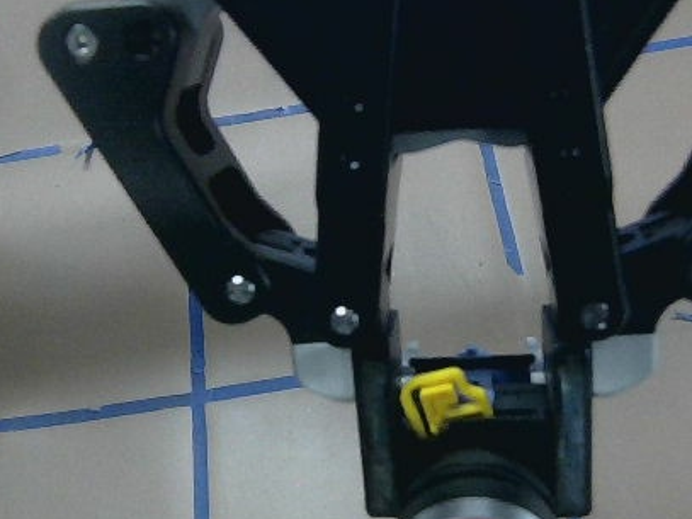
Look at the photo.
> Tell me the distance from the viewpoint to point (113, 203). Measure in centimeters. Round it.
66 cm.
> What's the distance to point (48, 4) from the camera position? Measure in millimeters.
It's 780 mm away.
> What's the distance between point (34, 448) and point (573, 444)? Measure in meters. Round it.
About 0.51 m, straight-line.
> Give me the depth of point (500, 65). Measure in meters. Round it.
Around 0.12 m.
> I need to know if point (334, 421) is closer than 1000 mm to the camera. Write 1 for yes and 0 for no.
1
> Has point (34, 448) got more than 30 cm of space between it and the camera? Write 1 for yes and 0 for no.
1
